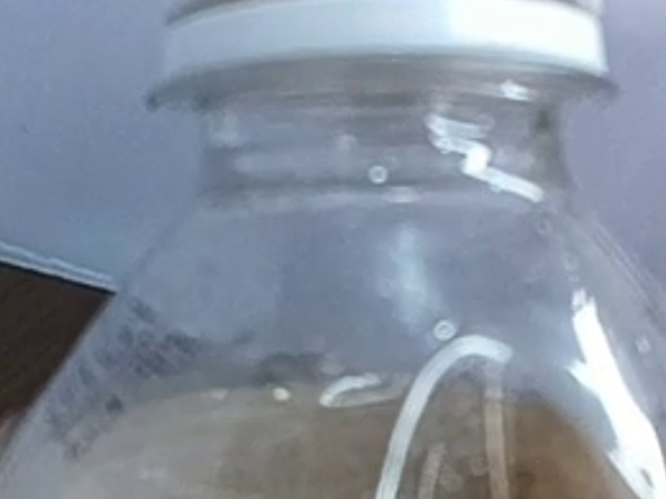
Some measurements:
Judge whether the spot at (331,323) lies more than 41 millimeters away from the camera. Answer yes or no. Yes.
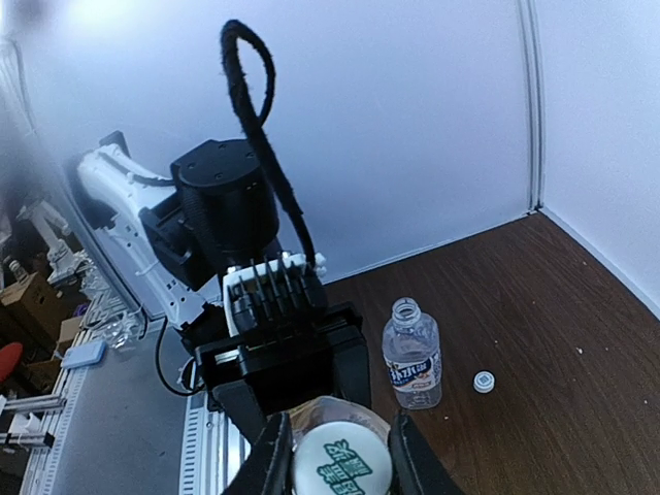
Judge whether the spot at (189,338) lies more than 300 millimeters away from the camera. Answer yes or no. Yes.
